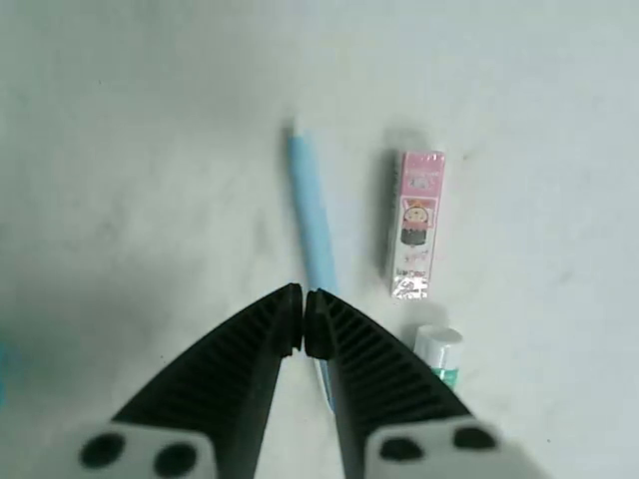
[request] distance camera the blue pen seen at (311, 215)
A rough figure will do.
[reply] 21cm
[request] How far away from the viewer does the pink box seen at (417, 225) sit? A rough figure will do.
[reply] 21cm
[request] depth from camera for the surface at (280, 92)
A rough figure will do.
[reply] 20cm
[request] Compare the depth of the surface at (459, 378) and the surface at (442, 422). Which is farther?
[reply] The surface at (459, 378)
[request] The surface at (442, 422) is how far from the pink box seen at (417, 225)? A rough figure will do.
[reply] 14cm
